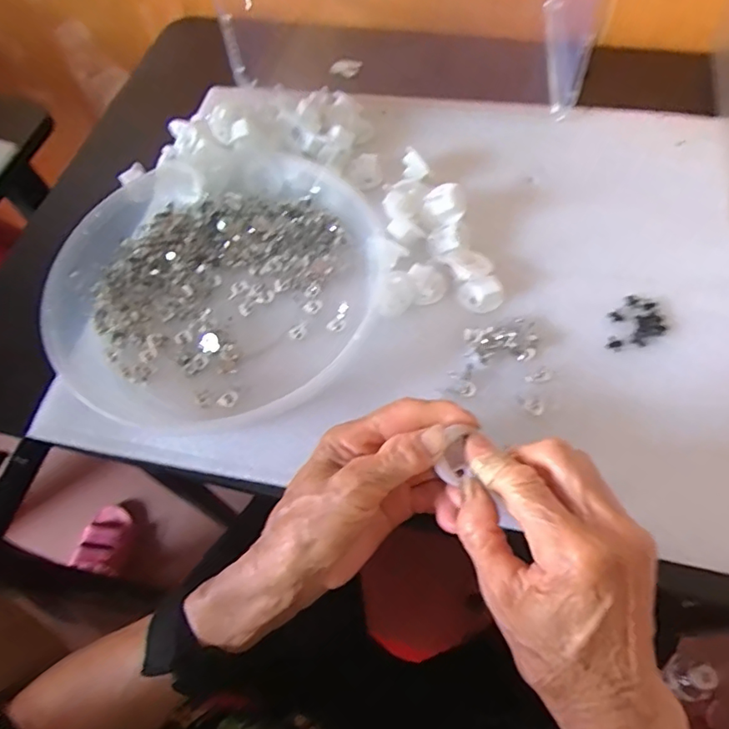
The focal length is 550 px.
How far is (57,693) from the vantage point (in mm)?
308

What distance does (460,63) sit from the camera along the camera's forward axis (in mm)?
503

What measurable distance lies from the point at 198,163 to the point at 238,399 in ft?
0.678

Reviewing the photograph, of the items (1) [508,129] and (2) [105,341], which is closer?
(2) [105,341]

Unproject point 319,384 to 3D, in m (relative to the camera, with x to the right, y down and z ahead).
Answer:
(-0.029, 0.013, 0.350)

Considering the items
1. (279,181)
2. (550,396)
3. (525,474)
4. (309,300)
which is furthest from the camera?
(279,181)

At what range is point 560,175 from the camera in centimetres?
44.6

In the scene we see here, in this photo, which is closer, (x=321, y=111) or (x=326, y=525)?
(x=326, y=525)

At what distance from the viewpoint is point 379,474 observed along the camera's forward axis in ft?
0.919

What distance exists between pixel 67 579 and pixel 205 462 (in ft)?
1.581

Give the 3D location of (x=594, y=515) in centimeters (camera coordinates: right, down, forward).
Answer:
(10.3, 6.8, 24.5)

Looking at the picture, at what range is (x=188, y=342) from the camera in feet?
1.254

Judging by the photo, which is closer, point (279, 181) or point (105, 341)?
point (105, 341)

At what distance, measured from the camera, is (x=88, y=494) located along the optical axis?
1030 mm

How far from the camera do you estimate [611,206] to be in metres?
0.426

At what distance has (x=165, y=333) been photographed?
1.271 feet

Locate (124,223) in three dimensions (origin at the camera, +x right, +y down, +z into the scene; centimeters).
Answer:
(-18.1, -10.7, 41.4)

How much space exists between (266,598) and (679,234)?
38.0 centimetres

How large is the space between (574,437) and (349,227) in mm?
225

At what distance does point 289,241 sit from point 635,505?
11.72 inches

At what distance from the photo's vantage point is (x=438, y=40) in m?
0.491

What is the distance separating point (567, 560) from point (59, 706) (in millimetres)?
286

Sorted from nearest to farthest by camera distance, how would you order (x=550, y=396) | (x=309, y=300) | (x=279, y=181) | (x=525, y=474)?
(x=525, y=474) → (x=550, y=396) → (x=309, y=300) → (x=279, y=181)
